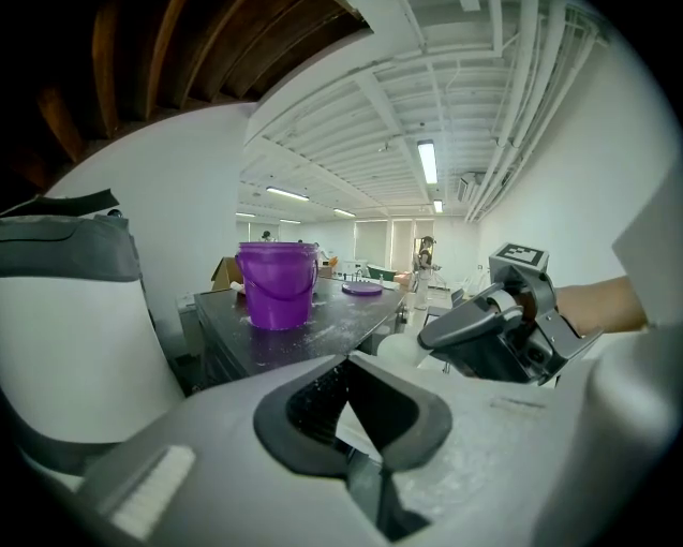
> Which is at less depth: the spot at pixel (444, 352) or the spot at pixel (299, 286)?
spot at pixel (444, 352)
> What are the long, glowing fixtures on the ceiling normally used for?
Lighting the room
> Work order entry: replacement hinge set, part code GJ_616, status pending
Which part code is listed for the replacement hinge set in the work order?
The part code for the replacement hinge set is GJ_616.
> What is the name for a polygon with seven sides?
A heptagon
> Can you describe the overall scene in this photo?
A fisheye view shows a bright room with white walls, exposed white pipes and ceiling lights. A purple container stands on a dark table near the middle, with gripper jaws in the foreground. On the right, a bare arm reaches in beside another gripper-like device carrying a black-and-white marker.
> What is the range offset of the spot at pixel (314, 202) behind the point at (398, 348), in feet? Leave out the unit.
13.1
> depth of the spot at pixel (276, 172)
Measure in feet. Leave out the unit.
9.3
> Is the spot at pixel (415, 205) further away from the camera than the spot at pixel (476, 339)? (yes/no)
yes
